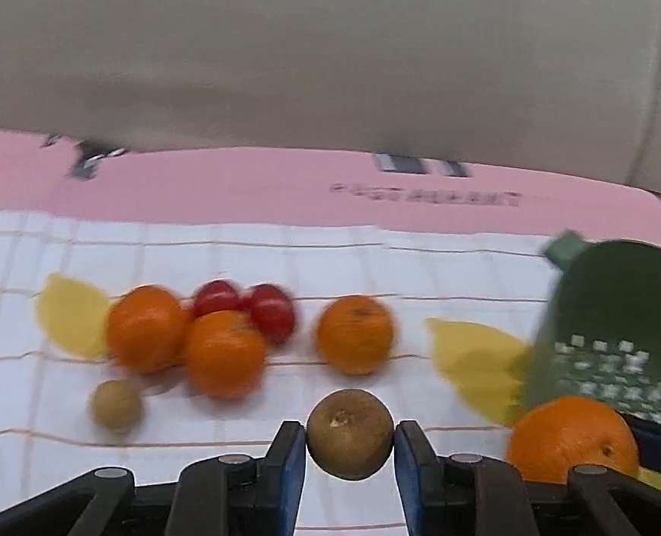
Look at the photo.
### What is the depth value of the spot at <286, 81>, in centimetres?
47.6

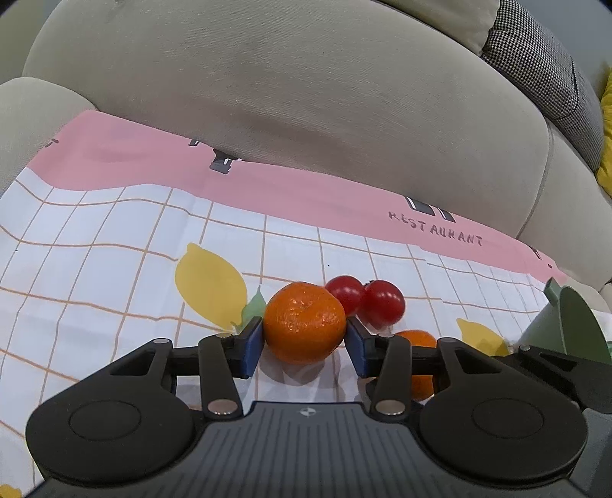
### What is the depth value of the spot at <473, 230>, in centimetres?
38.6

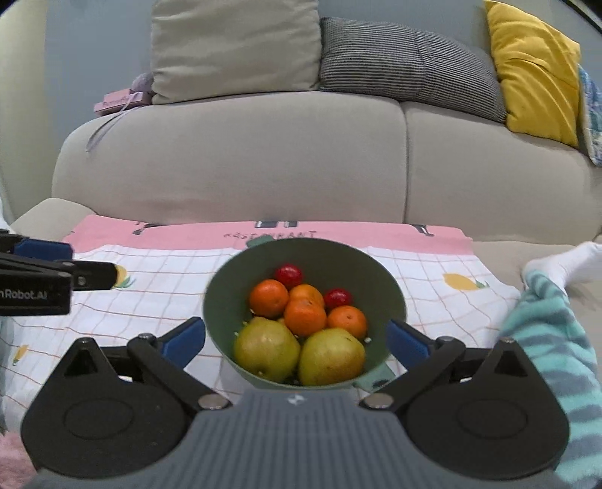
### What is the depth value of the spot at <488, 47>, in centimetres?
49.5

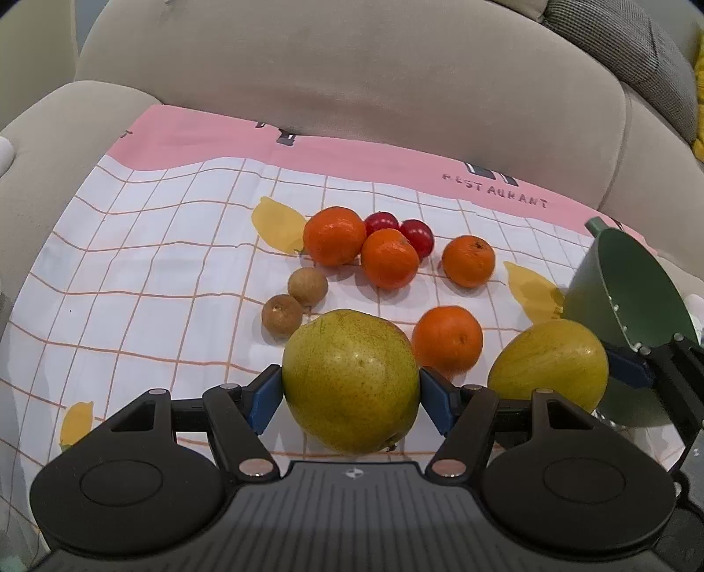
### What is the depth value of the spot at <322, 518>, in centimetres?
4.7

